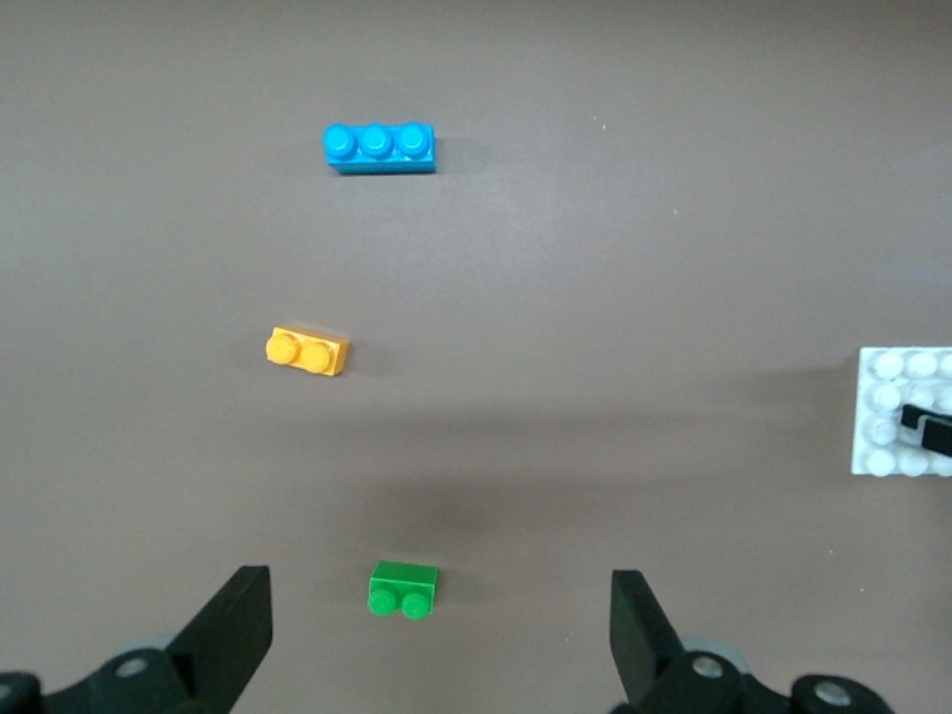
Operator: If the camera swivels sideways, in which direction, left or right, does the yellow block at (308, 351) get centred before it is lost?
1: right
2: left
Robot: 2
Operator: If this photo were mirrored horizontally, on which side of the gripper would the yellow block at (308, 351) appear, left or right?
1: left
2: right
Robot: 2
